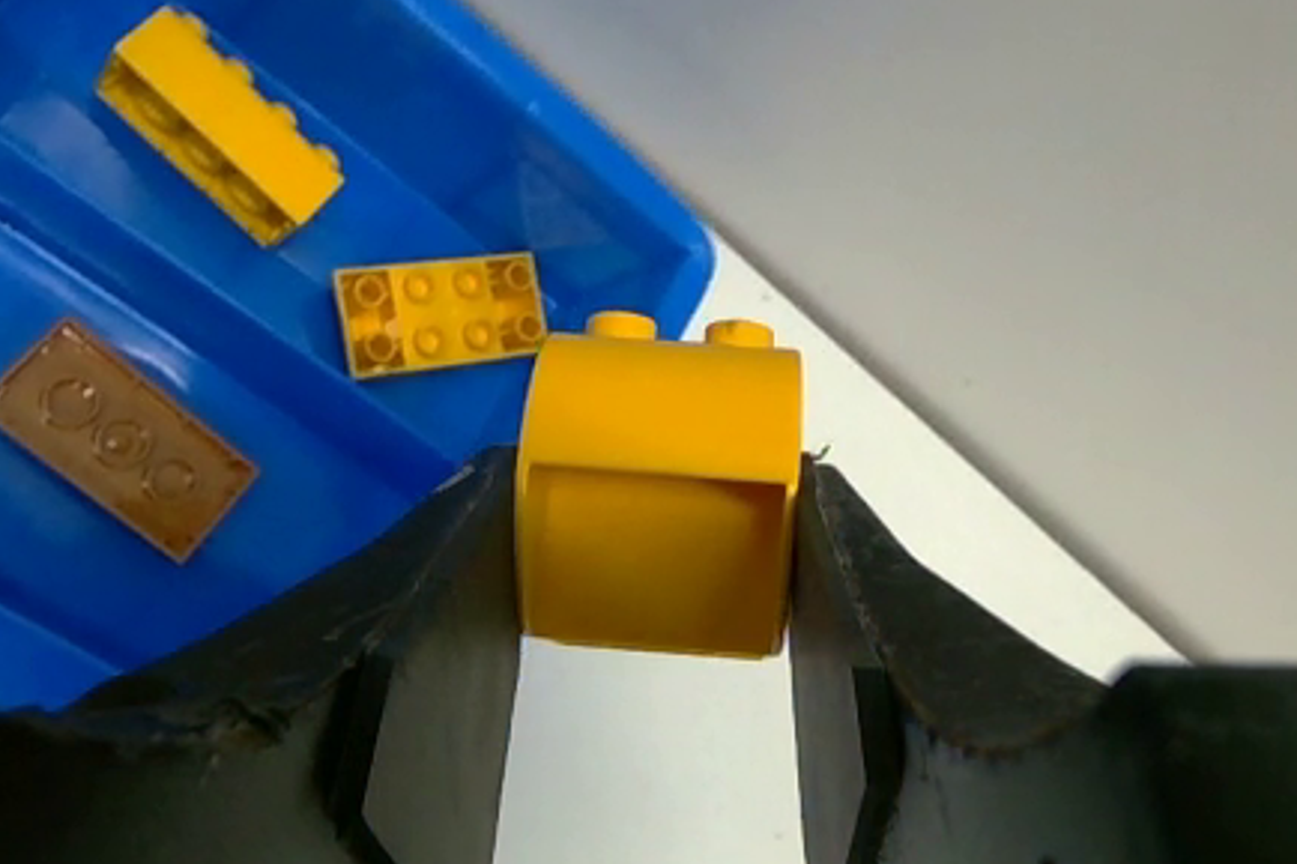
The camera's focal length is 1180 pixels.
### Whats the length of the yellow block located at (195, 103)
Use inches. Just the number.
2.5

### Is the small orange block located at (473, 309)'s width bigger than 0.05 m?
no

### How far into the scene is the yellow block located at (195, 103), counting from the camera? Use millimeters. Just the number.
308

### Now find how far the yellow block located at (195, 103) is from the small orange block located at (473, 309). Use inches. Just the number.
3.8

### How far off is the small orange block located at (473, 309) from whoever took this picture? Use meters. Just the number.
0.358

